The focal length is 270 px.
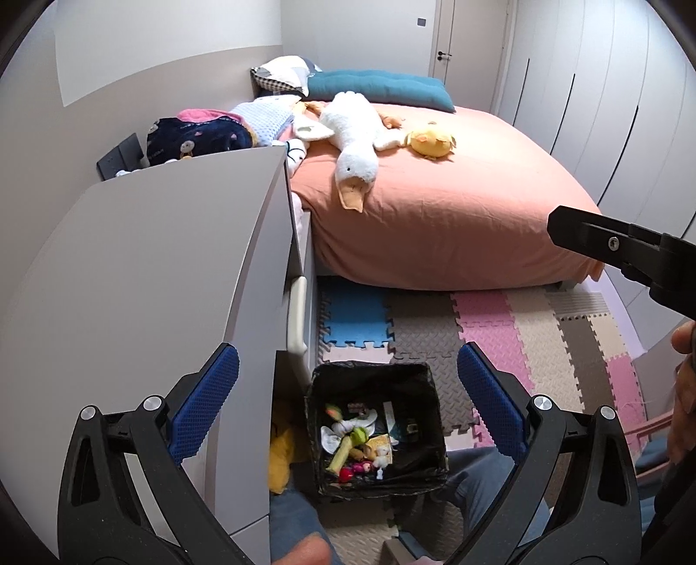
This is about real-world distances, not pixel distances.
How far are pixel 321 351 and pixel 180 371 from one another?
0.83 metres

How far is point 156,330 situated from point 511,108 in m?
3.49

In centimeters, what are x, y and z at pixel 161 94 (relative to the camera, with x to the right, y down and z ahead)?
(-60.3, -58.6, 54.5)

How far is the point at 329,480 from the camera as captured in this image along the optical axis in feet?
2.09

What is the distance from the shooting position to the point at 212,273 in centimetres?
21.5

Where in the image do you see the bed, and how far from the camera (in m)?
(435, 209), 0.831 m

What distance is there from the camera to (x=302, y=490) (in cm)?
61.1

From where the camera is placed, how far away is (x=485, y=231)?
865mm

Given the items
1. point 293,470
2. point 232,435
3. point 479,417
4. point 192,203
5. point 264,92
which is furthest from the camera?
point 264,92

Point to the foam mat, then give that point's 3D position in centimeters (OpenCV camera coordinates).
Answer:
(500,330), at (64.6, 22.7, 100.8)

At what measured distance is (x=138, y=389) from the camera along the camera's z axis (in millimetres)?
140

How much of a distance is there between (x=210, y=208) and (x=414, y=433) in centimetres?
80.4

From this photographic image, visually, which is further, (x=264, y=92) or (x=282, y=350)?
(x=264, y=92)

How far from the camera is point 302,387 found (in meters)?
0.66

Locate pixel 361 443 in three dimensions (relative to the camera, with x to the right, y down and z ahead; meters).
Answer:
(0.036, 0.507, 0.708)

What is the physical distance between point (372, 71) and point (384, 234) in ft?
5.36

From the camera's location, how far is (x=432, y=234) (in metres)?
0.87

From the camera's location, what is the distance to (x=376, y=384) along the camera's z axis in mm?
763

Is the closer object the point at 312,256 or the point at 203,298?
the point at 203,298

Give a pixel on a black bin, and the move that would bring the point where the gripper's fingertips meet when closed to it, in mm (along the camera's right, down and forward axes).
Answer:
[376,428], offset (85, 438, 616)
